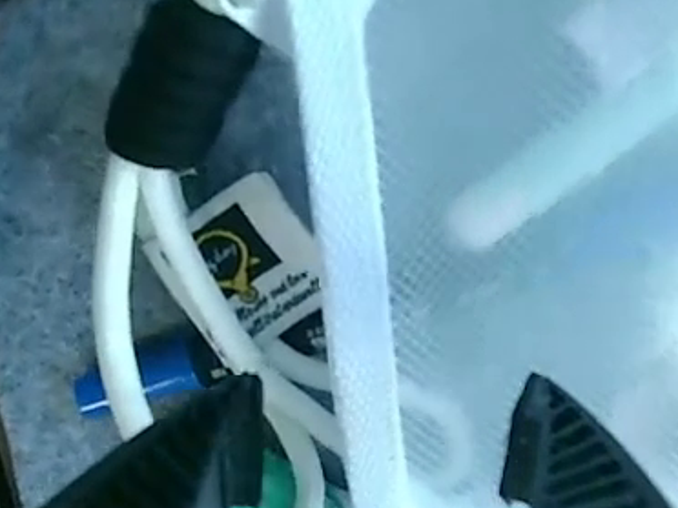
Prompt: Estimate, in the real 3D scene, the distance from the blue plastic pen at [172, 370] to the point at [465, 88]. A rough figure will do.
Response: Just about 8 cm.

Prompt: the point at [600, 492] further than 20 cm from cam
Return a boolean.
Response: False

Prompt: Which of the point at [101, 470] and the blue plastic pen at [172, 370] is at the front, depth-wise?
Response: The point at [101, 470] is in front.

